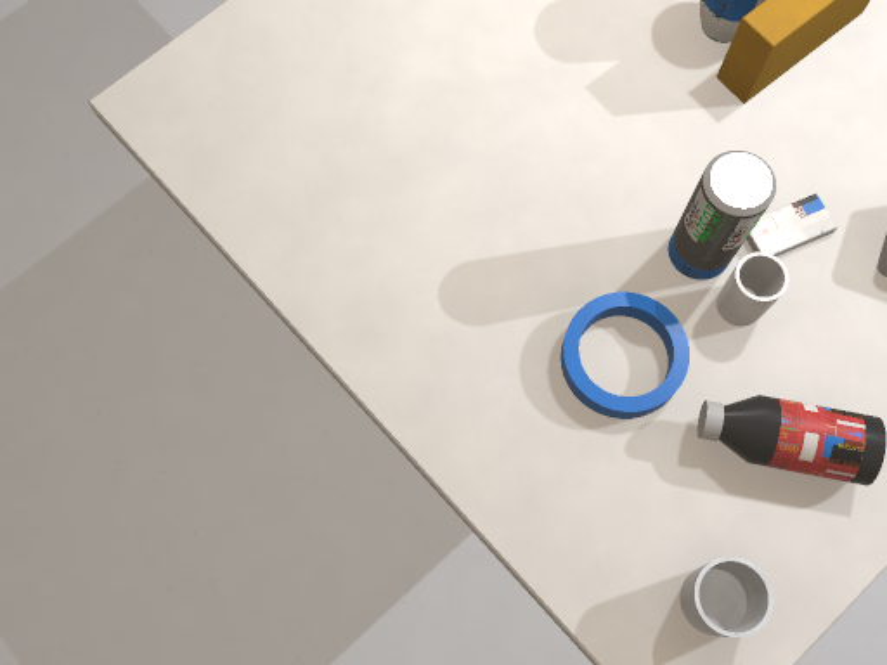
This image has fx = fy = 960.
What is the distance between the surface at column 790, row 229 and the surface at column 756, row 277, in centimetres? 6 centimeters
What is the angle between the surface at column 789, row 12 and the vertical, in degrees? 90 degrees
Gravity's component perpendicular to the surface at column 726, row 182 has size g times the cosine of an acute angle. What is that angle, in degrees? 0 degrees
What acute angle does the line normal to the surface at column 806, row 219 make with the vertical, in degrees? 0 degrees
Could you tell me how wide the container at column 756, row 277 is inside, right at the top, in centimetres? 3 centimeters
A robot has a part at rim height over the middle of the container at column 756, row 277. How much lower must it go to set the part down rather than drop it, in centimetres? 6 centimeters
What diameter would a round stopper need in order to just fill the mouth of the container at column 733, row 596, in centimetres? 5 centimeters
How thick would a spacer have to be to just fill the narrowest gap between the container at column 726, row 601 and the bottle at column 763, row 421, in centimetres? 8 centimeters
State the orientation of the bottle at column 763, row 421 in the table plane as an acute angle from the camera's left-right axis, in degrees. 11 degrees
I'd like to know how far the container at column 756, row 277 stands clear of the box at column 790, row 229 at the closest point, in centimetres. 2 centimeters
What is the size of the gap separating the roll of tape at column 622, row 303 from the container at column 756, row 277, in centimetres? 4 centimeters
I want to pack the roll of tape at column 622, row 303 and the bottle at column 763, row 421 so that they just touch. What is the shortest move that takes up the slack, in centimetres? 2 centimeters
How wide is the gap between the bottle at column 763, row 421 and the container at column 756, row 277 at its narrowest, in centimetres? 7 centimeters
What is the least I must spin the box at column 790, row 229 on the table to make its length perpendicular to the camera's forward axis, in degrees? 23 degrees
